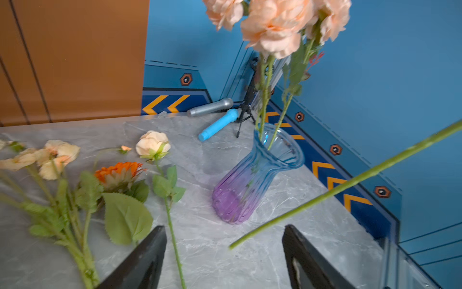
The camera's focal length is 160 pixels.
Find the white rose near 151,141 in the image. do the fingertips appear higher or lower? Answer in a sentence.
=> In the image, the fingertips appear lower than the white rose near 151,141.
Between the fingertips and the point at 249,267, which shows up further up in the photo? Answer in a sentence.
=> In the photo, the fingertips appear further up.
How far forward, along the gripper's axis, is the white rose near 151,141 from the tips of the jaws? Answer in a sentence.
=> That'd be 28.7 cm.
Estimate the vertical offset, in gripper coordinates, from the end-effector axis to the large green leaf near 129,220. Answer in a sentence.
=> It's 14.6 cm down in the gripper's frame.
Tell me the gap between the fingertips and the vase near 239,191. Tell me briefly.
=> roughly 24.1 cm
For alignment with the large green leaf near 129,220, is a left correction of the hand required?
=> yep
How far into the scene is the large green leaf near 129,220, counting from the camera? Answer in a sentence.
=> It's about 27.4 cm away.
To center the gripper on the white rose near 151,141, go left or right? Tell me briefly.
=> Left, no doubt.
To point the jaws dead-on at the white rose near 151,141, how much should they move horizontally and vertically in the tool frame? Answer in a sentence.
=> Move 17.9 cm left and 8.6 cm down.
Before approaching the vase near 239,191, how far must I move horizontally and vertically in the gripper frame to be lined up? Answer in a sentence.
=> It's 2.8 cm right and 14.5 cm down in the gripper's frame.
